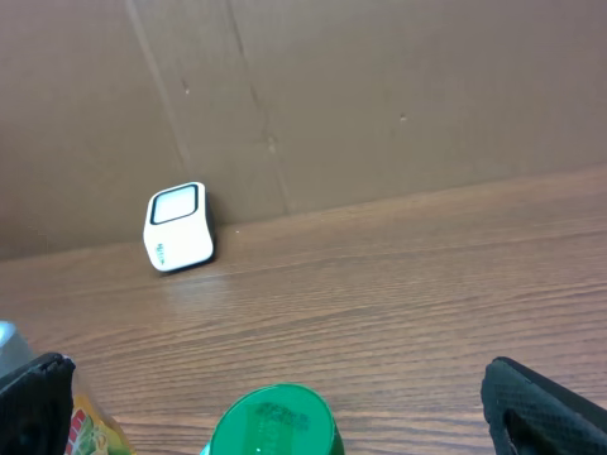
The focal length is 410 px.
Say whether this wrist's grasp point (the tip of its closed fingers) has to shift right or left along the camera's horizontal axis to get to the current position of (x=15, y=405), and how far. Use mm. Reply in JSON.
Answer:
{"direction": "left", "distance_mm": 47}

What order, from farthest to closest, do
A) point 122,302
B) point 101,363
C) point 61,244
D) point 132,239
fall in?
1. point 61,244
2. point 132,239
3. point 122,302
4. point 101,363

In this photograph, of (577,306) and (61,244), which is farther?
(61,244)

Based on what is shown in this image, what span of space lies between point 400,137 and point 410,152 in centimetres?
2.7

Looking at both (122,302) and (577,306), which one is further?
(122,302)

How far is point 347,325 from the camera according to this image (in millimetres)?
390

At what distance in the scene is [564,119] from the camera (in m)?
0.54

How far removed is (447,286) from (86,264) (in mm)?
581

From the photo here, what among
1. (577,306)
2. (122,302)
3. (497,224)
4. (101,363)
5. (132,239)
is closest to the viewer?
(577,306)

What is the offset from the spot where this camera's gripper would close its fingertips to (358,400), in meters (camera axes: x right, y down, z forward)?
(0.045, 0.096, 0.216)

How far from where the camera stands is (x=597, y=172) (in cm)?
53.8

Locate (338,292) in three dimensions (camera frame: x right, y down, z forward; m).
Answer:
(0.037, 0.069, 0.440)

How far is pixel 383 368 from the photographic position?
0.33 metres

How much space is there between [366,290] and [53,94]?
1.895 ft

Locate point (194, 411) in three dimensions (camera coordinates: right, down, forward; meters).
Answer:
(-0.091, 0.153, 0.337)

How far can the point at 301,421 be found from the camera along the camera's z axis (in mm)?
207

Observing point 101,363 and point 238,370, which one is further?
point 101,363

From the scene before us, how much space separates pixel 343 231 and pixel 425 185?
5.89 inches

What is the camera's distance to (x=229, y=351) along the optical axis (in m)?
0.39

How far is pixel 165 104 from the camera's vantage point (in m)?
0.61

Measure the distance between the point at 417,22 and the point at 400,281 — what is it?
32.4 cm

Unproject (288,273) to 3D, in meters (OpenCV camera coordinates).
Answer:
(-0.018, 0.056, 0.499)

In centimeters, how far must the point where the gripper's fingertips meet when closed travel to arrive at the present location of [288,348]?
29.5

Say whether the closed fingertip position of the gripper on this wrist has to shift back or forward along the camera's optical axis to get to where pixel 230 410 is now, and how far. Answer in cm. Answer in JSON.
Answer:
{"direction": "forward", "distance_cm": 12.8}

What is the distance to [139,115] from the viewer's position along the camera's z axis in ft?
2.06

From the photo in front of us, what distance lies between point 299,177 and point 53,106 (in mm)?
416

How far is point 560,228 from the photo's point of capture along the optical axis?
448mm
